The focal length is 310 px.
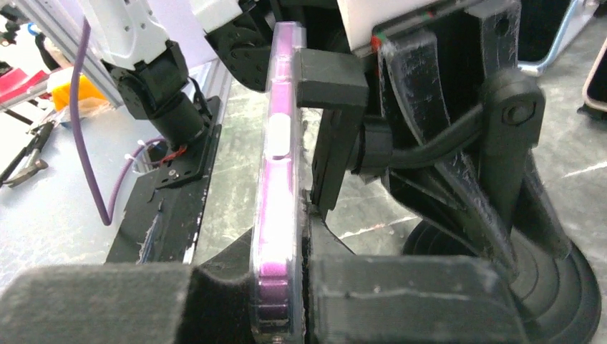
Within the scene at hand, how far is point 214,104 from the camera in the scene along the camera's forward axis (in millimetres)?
508

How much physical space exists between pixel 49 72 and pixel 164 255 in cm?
142.5

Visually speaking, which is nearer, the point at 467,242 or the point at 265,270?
the point at 265,270

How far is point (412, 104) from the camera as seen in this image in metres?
0.128

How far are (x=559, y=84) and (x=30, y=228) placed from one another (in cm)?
70.3

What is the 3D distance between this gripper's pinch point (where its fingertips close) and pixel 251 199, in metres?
0.196

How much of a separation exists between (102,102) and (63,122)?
91 mm

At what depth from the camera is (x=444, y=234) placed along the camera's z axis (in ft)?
0.728

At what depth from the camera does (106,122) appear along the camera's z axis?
65.2 centimetres

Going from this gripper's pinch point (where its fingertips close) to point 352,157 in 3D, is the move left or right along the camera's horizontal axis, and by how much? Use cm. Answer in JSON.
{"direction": "right", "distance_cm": 2.3}

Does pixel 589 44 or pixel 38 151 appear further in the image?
pixel 38 151

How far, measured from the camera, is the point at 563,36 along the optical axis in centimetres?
28.7

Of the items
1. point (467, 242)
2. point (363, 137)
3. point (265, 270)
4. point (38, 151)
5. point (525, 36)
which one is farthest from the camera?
point (38, 151)

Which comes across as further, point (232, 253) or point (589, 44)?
point (589, 44)

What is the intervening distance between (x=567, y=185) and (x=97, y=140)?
71.4cm

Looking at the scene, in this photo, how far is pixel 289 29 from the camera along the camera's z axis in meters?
0.146

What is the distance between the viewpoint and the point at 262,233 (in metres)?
0.070

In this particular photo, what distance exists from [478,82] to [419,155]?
0.042 m

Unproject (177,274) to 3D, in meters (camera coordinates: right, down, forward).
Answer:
(-0.014, 0.011, 0.033)

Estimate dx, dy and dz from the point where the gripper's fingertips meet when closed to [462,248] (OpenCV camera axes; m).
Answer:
(0.111, 0.035, 0.063)

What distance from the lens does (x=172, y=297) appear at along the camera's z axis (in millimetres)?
32

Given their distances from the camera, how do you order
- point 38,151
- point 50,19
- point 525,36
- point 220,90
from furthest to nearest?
1. point 38,151
2. point 50,19
3. point 220,90
4. point 525,36

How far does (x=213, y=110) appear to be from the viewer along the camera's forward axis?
1.627ft

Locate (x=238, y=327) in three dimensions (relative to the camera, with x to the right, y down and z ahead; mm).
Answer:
(-11, 25, 49)

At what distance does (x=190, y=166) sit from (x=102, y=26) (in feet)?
0.585

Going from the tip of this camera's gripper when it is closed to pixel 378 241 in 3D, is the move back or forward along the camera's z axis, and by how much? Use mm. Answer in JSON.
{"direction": "forward", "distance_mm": 100}

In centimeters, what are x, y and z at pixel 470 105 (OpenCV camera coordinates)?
(7.5, -3.0, 14.4)
